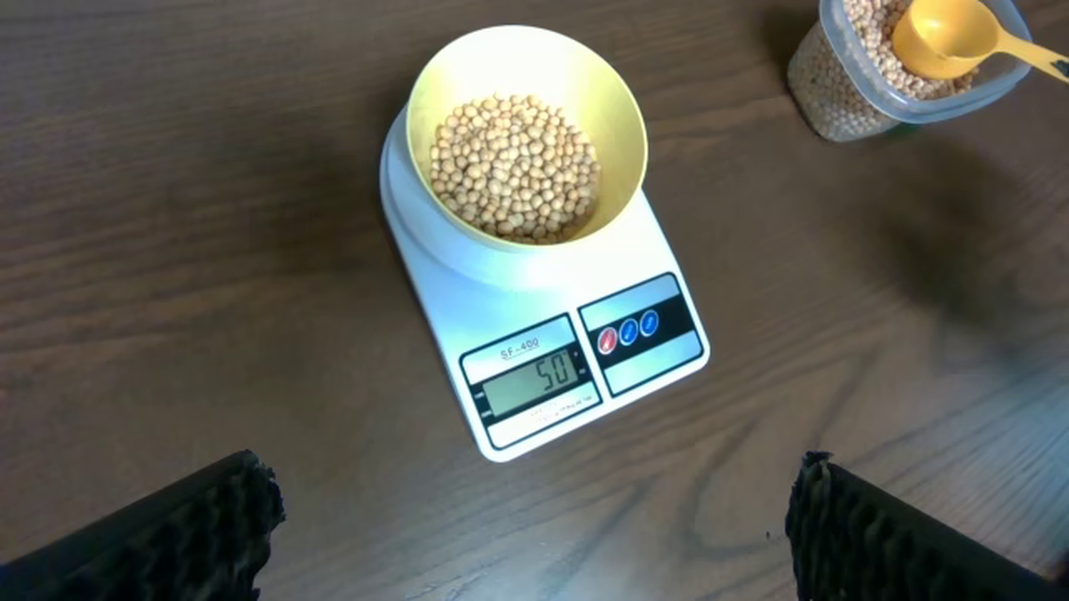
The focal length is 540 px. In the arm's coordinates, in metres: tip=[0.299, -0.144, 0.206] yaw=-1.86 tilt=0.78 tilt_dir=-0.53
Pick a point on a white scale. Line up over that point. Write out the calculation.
White scale: at (570, 333)
Going straight down, the gripper lands at: (445, 475)
Gap right in the image ≈ 0.063 m
Gap up in the image ≈ 0.078 m
Image right, in the arm's axes = (cos(yaw), sin(yaw)) = (cos(-1.86), sin(-1.86)) = (-0.285, -0.958)
Image up, in the arm's axes = (-sin(yaw), cos(yaw)) = (0.958, -0.285)
Move = gap right · image right + gap up · image up = 0.063 · (-0.285, -0.958) + 0.078 · (0.958, -0.285) = (0.057, -0.083) m
New position = tip + move = (0.299, -0.144) + (0.057, -0.083) = (0.356, -0.227) m
Distance to move = √(0.057² + (-0.083)²) = 0.101 m
Lined up to begin with (within 0.02 m)? 0.101 ≥ 0.02, so no
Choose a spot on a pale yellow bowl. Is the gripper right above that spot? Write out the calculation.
Pale yellow bowl: at (513, 59)
Going straight down, the gripper lands at: (445, 475)
Gap right in the image ≈ 0.017 m
Gap up in the image ≈ 0.213 m
Image right, in the arm's axes = (cos(yaw), sin(yaw)) = (cos(-1.86), sin(-1.86)) = (-0.285, -0.958)
Image up, in the arm's axes = (-sin(yaw), cos(yaw)) = (0.958, -0.285)
Move = gap right · image right + gap up · image up = 0.017 · (-0.285, -0.958) + 0.213 · (0.958, -0.285) = (0.199, -0.077) m
New position = tip + move = (0.299, -0.144) + (0.199, -0.077) = (0.498, -0.221) m
Distance to move = √(0.199² + (-0.077)²) = 0.213 m
Lined up (within 0.02 m)? 0.213 ≥ 0.02, so no
